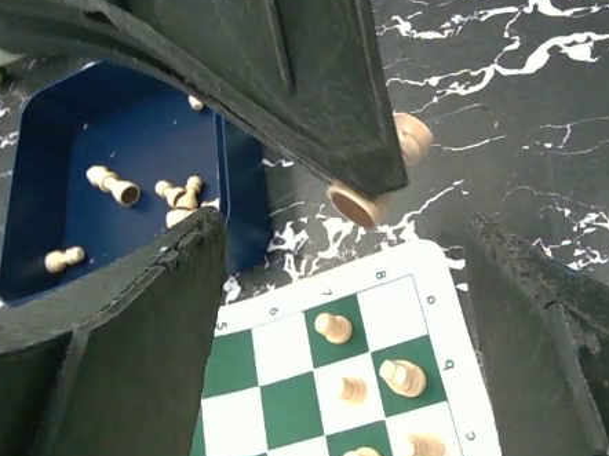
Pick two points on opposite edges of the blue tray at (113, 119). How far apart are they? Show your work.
Real size ≈ 19.7 cm
Edge pixels: (11, 190), (261, 154)
Size in the image = √((261 - 11)² + (190 - 154)²) = 253 px
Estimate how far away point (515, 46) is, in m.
0.41
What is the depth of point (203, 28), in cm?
14.3
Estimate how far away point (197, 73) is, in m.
0.14
